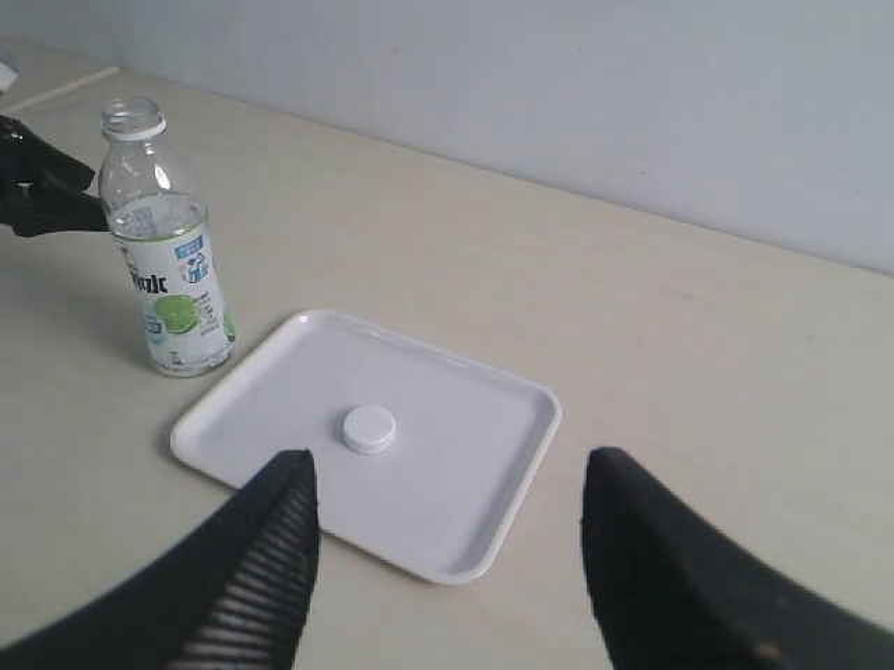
What is the length of the bottle at (165, 251) at its widest or tallest, whichever is longer? Report lengths in millimetres. No need to be exact. Use a full sentence.
Based on the photo, the length of the bottle at (165, 251) is estimated at 222 mm.
Does the width of the cap at (370, 429) exceed 20 mm? Yes or no?
Yes.
Where along the depth axis is the tray at (475, 489), counting from the camera? Report lengths in millimetres. No need to be exact. Use a full sentence.
The range from the camera to the tray at (475, 489) is 507 mm.
